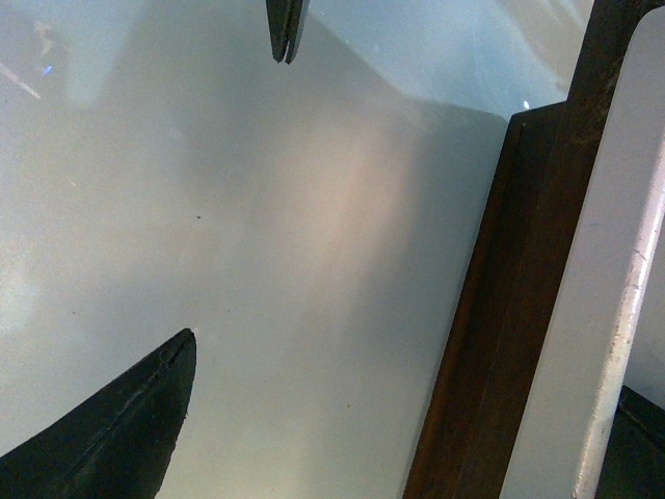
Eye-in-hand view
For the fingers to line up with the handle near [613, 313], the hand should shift 5 centimeters right.
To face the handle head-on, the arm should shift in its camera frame up.
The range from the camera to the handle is 8 centimeters.
